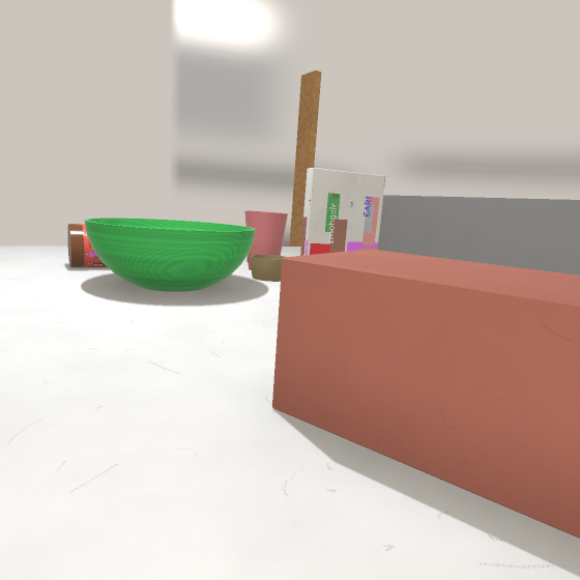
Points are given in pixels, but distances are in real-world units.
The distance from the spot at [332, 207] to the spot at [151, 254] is 290 mm.
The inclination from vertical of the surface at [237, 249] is 18 degrees.
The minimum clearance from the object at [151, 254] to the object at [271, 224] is 66 mm.
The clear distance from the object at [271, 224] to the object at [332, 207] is 39 mm.
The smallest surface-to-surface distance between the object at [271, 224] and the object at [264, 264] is 21 mm.
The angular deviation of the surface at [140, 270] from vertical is 39 degrees.
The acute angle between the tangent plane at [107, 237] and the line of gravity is 10 degrees.
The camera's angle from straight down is 79 degrees.
